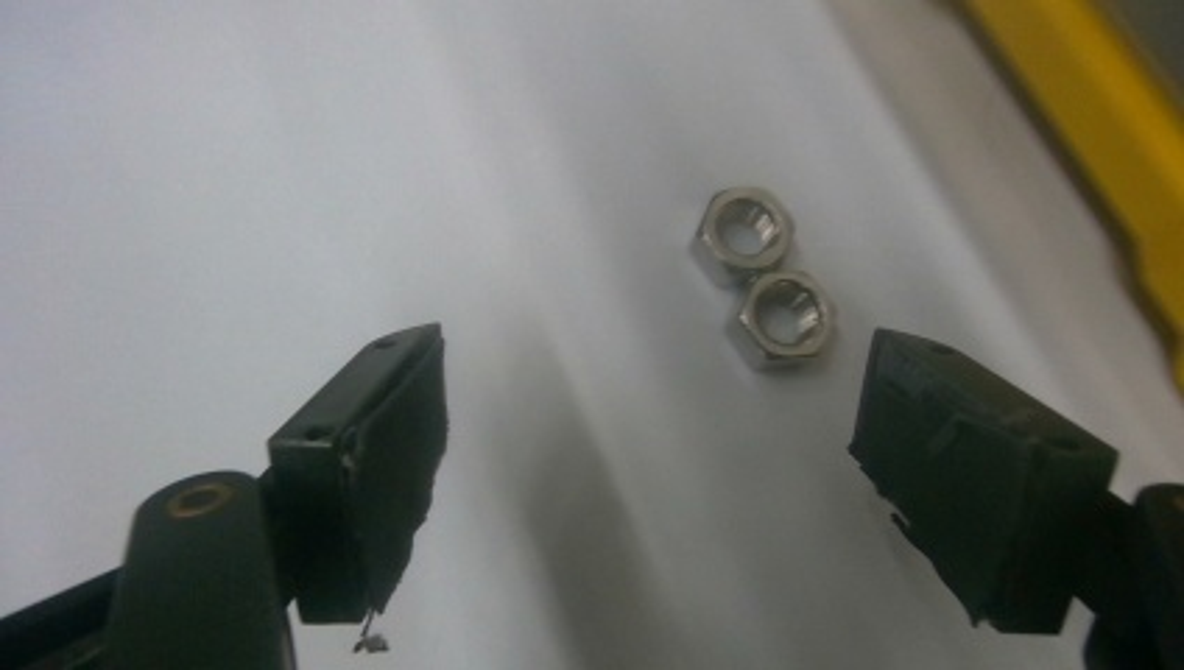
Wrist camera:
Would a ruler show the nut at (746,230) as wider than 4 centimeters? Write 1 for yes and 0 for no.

0

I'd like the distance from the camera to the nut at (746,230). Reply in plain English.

Maybe 14.9 centimeters.

